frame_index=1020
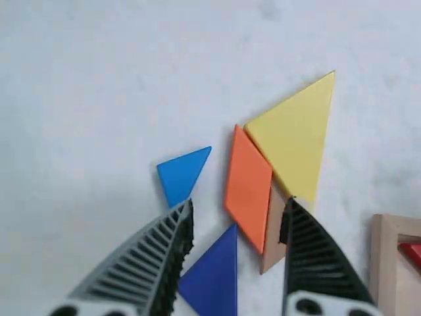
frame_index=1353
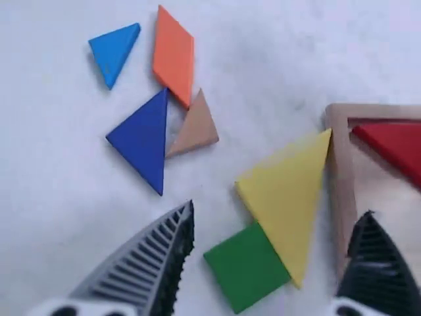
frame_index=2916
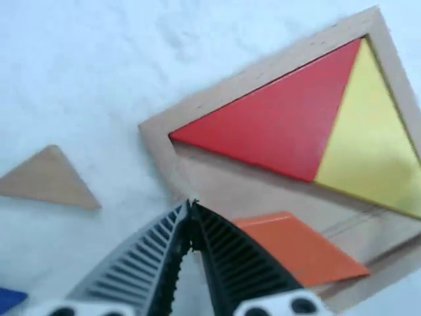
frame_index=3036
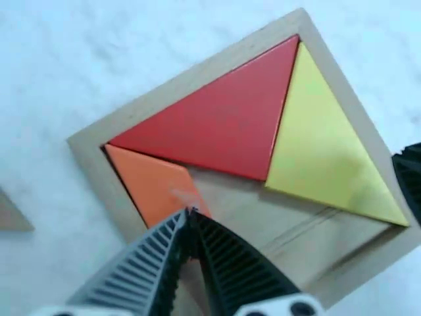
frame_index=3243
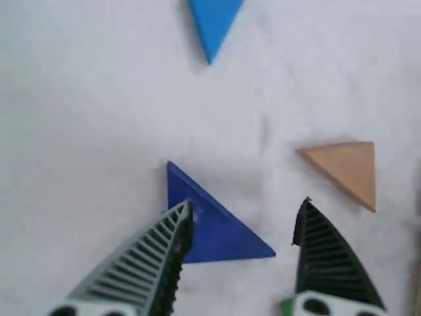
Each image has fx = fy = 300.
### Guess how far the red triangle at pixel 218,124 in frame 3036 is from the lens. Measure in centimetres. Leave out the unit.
13.3

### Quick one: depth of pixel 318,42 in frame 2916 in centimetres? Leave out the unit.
13.5

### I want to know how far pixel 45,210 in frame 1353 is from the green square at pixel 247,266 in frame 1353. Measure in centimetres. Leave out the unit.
11.7

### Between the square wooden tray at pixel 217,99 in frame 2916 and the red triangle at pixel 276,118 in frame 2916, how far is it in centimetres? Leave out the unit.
2.8

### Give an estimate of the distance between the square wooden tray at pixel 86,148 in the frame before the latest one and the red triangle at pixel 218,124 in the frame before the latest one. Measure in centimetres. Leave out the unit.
5.8

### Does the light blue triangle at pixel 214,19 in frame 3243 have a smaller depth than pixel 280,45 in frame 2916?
yes

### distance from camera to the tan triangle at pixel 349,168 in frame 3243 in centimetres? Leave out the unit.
13.2

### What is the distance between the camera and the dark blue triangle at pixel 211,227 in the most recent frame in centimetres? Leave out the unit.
13.2

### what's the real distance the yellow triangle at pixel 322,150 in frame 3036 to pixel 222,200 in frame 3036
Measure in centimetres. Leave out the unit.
5.1

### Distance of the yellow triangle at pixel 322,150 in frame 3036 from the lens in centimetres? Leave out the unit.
13.6

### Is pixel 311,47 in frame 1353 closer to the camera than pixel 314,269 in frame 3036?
no

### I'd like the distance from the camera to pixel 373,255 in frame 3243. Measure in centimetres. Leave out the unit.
14.6

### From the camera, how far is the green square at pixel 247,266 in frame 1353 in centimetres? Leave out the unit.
16.4

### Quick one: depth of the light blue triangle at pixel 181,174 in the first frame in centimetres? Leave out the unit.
16.8

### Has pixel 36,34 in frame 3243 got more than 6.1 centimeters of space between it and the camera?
yes

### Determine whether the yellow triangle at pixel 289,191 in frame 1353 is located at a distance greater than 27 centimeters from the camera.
no

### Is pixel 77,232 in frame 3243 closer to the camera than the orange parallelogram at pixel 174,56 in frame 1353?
yes

